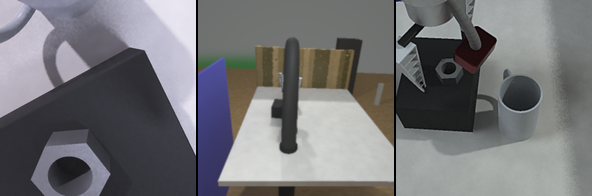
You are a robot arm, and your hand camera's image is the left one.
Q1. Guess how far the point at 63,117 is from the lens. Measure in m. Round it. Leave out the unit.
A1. 0.14

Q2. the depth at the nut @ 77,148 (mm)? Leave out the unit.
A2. 120

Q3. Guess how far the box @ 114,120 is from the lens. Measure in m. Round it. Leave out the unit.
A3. 0.14

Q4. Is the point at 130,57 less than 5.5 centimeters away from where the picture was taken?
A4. No.

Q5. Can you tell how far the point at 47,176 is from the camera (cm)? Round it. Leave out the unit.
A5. 12

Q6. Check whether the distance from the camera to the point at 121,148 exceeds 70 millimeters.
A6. Yes.

